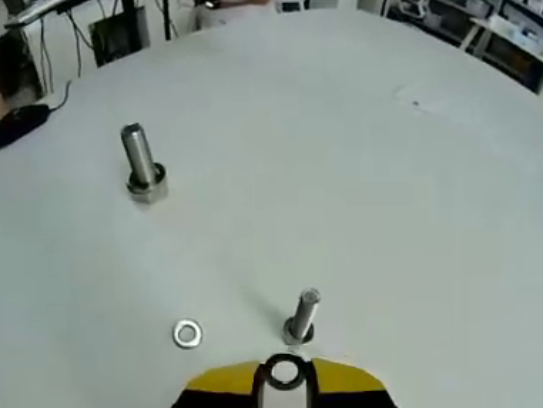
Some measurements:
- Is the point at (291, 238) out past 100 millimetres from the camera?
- yes
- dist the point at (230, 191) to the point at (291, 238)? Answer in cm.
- 6.9 centimetres
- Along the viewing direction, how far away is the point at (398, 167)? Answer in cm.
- 29.3 centimetres
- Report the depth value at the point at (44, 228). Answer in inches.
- 8.8 inches
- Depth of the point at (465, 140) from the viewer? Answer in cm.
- 34.7 centimetres
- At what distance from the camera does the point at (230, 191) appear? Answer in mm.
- 257 millimetres
